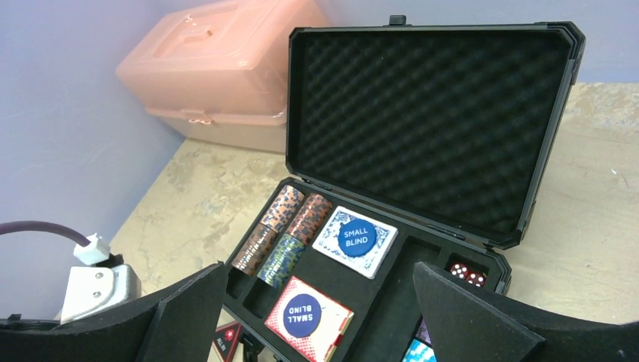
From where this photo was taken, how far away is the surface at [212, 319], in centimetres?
12.1 centimetres from the camera.

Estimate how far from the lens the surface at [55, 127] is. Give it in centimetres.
Around 62.3 centimetres.

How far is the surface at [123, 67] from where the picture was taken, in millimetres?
Close to 640 millimetres.

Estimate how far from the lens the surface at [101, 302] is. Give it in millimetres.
I'd estimate 244 millimetres.

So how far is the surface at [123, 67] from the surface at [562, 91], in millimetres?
Roughly 720 millimetres.

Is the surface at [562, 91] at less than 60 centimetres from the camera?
yes

